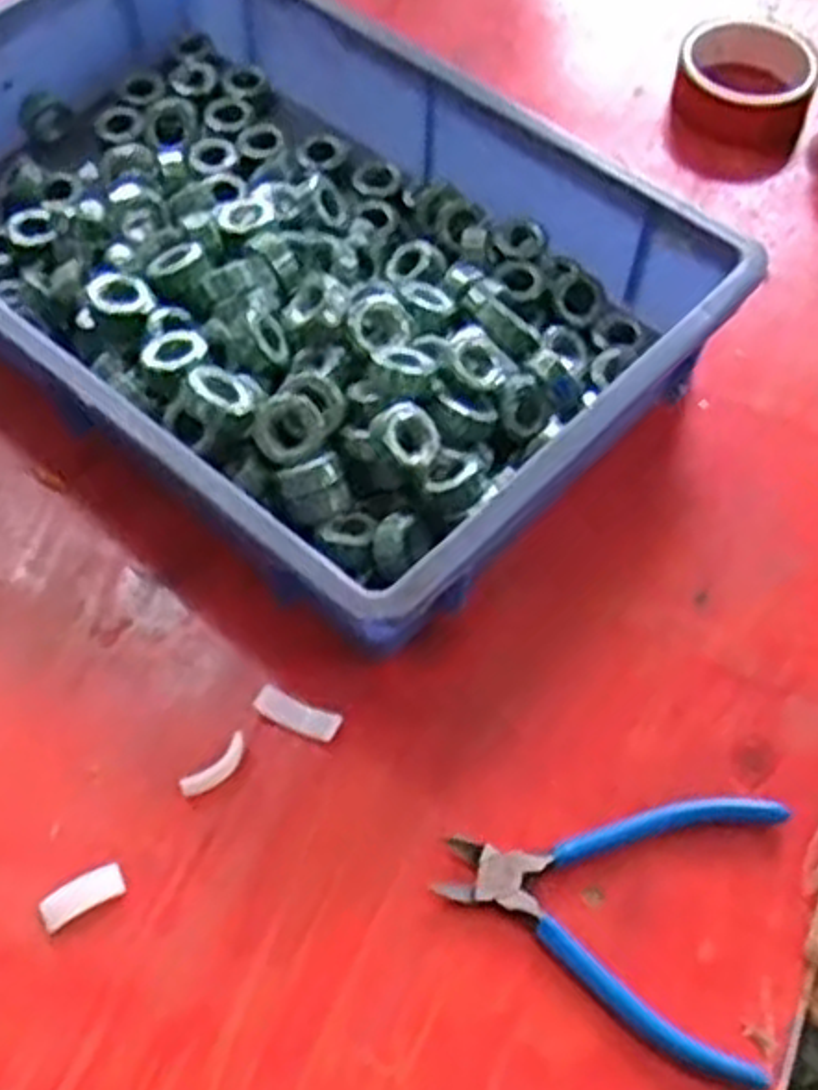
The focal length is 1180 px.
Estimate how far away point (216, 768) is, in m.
0.516
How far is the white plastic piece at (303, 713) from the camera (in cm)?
53.2
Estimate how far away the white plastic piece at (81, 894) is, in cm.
49.0
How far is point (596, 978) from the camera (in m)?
0.481
